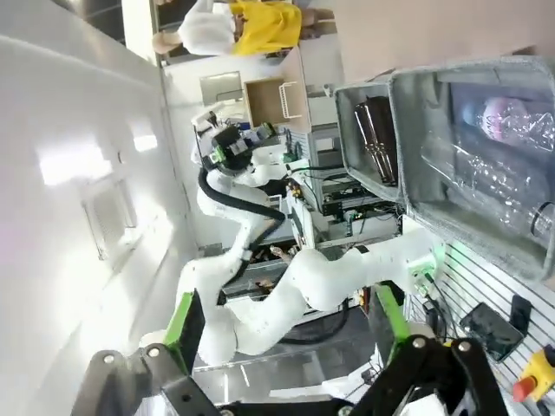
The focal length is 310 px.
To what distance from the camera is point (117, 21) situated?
14.510ft

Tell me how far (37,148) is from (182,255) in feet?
10.480

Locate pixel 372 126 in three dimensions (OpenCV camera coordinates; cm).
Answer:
(20.7, -19.4, 64.3)

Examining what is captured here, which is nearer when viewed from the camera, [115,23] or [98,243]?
[98,243]

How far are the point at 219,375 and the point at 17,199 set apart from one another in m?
3.190

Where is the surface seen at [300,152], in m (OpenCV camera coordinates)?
(0.179, -0.483, 2.399)

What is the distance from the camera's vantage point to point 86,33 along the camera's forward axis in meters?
2.419

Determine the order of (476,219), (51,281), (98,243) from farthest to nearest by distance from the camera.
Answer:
(98,243), (51,281), (476,219)

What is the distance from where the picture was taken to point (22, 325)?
132.0 cm

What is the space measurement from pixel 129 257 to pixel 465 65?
3.205 metres

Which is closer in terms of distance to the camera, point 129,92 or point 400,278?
point 400,278

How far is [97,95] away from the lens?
2.706m

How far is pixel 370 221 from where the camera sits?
254.5 centimetres

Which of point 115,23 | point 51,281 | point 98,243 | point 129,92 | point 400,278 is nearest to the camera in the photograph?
point 400,278

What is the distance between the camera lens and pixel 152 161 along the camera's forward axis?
4.111 meters

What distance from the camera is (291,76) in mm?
2103

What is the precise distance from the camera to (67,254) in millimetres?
1931

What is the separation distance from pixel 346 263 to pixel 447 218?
46.2cm

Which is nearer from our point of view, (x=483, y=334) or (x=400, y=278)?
(x=483, y=334)

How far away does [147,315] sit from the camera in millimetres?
3029

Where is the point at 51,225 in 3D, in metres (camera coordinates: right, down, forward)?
(-1.594, 0.076, 1.807)

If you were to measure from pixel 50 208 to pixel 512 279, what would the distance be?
2488 mm

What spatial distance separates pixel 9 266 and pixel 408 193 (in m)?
1.994
